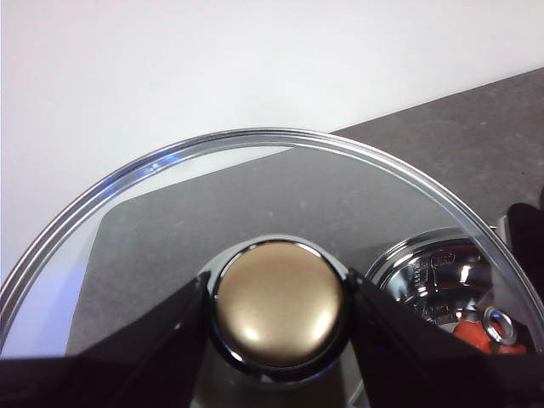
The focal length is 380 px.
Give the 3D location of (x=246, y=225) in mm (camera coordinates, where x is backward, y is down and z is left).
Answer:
(-739, 41, 62)

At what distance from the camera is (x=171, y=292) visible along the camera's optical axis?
2.154ft

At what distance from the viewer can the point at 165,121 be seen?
0.758 m

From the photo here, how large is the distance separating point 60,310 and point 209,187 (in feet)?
1.227

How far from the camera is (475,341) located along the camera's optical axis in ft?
1.181

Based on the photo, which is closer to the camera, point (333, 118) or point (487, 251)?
point (487, 251)

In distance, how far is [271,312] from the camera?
104 millimetres

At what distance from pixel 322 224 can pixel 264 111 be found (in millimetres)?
268

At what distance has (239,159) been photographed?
88.8cm

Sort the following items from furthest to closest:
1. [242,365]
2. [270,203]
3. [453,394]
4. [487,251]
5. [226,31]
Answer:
[270,203], [226,31], [487,251], [242,365], [453,394]

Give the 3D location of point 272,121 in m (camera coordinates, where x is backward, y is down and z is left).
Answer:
(-0.805, -0.174, 0.013)

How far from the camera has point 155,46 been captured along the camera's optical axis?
26.14 inches

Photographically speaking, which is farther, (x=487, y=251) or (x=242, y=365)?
(x=487, y=251)

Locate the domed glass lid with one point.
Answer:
(213, 195)

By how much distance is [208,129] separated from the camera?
786 millimetres

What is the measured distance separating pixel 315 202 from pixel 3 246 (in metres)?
0.730

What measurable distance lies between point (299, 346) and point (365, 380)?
0.071 ft

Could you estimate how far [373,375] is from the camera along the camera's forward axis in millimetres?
101
